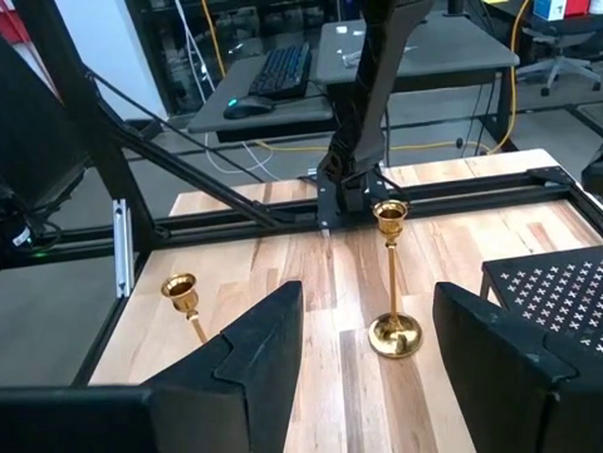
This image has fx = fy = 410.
If the gripper were to line up with the brass candlestick at [395, 331], would it shift left or right?
(A) left
(B) right
-> (B)
State the distance between the gripper fingertips and the brass holder at [180, 283].
(A) 580 millimetres
(B) 325 millimetres
-> (B)
Along the direction of approach, how far does the brass candlestick at [395, 331] lie ahead of the tips?
(A) 651 millimetres
(B) 167 millimetres
(C) 330 millimetres
(D) 1287 millimetres
-> (C)
Estimate the vertical offset, in the gripper frame, from the end-effector axis to the brass candlestick at [395, 331].
(A) 242 millimetres down
(B) 242 millimetres up
-> (A)
